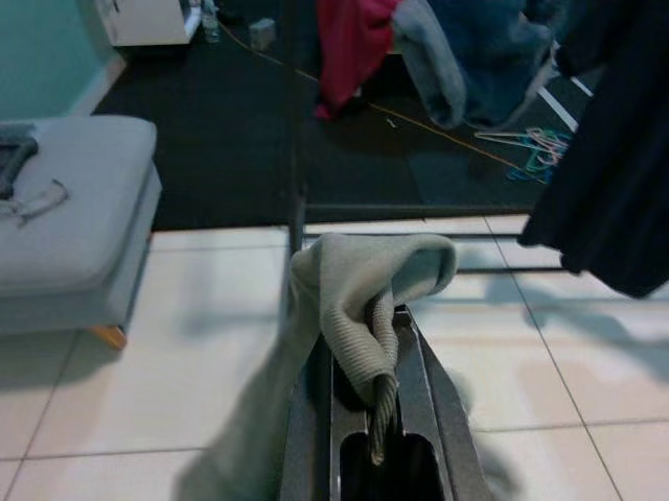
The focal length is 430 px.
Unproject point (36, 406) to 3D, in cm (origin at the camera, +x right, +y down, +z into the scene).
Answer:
(-59.7, 32.1, 83.0)

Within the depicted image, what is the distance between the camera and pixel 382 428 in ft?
0.220

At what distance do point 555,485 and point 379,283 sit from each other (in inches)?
33.45

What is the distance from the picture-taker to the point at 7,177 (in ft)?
2.541

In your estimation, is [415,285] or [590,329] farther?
[590,329]

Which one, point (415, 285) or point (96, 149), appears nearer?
point (415, 285)

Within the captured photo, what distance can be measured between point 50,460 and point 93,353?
0.708 feet

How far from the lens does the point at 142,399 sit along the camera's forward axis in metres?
0.838

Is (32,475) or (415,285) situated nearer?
(415,285)

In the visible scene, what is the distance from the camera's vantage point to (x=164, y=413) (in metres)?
0.818

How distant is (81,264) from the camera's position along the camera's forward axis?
2.269 ft

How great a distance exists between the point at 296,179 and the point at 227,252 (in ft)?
0.868

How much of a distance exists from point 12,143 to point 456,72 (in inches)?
34.22

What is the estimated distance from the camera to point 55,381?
0.865 m

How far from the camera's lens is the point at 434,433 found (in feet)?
0.215

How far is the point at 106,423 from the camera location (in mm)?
807

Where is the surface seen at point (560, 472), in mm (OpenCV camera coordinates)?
(395, 403, 739)

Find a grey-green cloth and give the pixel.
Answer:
(361,288)
